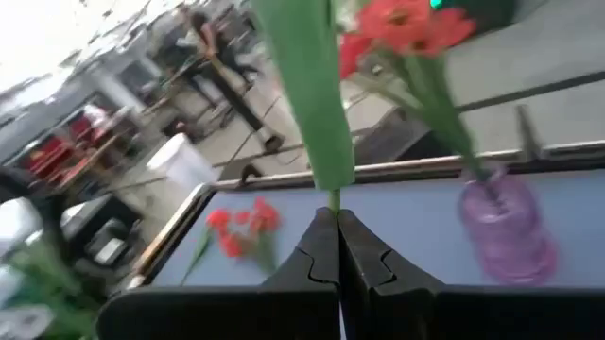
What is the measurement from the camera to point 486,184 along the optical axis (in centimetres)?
25.5

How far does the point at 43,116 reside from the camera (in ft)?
11.432

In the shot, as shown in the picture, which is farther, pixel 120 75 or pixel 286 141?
pixel 120 75

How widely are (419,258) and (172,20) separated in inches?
183.36

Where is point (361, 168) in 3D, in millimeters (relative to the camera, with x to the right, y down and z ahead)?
(96, -5, 537)

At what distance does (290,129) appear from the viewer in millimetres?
3246

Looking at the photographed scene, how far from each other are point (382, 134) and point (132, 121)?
13.046ft

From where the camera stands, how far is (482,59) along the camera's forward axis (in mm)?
2175

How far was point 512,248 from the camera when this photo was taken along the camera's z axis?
0.267 m

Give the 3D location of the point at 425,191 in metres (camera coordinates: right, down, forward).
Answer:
(0.169, 0.029, 0.433)

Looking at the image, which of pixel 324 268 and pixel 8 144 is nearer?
pixel 324 268

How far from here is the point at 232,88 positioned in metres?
2.824

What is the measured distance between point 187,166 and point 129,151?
1548 millimetres

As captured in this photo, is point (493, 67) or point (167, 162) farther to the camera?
point (167, 162)

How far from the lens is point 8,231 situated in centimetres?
57.8

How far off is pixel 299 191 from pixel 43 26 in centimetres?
434.0

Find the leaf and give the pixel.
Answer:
(307,85)

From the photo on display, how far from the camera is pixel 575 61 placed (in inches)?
65.08
